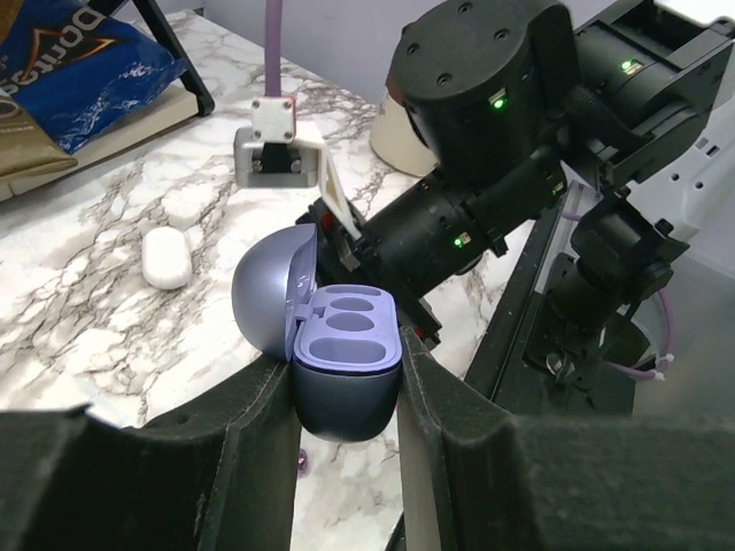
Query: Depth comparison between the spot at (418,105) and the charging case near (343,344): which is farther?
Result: The spot at (418,105)
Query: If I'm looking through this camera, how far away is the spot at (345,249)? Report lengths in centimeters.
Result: Roughly 22.6 cm
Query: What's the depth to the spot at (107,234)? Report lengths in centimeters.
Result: Roughly 41.3 cm
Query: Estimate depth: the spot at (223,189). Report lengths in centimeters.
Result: Roughly 49.8 cm
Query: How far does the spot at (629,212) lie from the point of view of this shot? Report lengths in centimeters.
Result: Roughly 39.2 cm
